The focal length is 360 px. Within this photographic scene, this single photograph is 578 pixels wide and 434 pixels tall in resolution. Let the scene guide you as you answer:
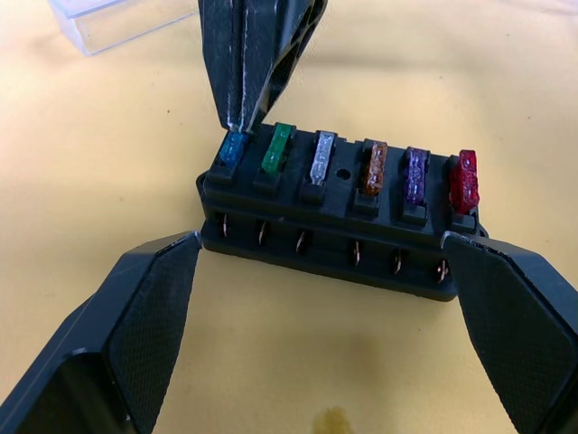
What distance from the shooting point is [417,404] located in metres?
0.106

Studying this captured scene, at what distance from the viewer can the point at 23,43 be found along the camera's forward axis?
0.205 m

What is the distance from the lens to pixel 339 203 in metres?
0.115

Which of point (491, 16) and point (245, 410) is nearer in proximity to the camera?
point (245, 410)

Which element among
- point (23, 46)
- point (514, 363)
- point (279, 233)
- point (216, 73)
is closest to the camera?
point (514, 363)

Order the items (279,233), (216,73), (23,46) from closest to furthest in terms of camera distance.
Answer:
(216,73)
(279,233)
(23,46)

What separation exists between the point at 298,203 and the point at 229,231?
0.099 ft

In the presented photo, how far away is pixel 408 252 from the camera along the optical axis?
0.116 m

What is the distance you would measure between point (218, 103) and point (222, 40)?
0.65 inches

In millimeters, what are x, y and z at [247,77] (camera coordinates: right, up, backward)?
(-11, 37, -95)

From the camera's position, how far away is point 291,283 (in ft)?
0.423

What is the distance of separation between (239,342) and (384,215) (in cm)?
6.2

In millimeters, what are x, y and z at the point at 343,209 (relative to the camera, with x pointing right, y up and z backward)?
(18, 2, -114)

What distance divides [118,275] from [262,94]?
0.059 metres

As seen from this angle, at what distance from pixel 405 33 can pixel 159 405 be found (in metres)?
0.237

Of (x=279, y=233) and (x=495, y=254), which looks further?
(x=279, y=233)

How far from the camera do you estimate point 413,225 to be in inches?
4.37

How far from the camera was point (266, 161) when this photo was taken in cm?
11.5

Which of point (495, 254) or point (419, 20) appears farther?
point (419, 20)

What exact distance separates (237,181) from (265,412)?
0.072 m

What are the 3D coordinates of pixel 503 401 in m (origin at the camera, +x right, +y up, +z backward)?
(0.044, -0.038, -0.072)

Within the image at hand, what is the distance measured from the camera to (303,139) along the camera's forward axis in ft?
0.425

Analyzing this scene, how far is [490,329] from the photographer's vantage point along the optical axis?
0.077 m
